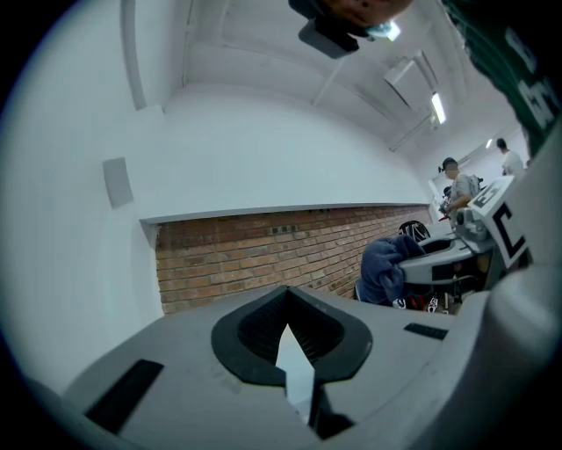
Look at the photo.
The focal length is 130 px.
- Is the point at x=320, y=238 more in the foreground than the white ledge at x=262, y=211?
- no
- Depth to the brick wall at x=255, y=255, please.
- ~0.773 m
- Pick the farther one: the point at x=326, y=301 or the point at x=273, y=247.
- the point at x=273, y=247
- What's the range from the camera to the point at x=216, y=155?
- ~0.735 m
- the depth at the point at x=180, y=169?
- ~0.627 m
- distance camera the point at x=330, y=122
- ~1.471 m
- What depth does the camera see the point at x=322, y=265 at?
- ~0.896 m
